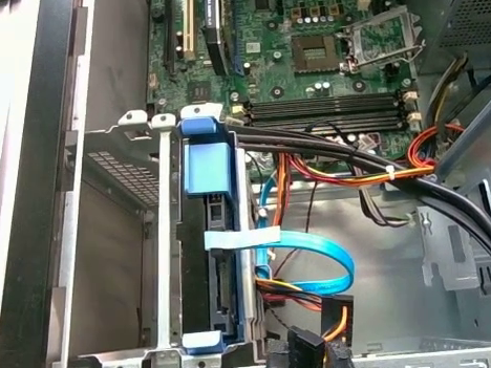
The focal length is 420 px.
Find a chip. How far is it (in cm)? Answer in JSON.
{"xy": [315, 51], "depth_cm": 39.1}
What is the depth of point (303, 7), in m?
0.407
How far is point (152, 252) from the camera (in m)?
0.353
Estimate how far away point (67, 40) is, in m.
0.214
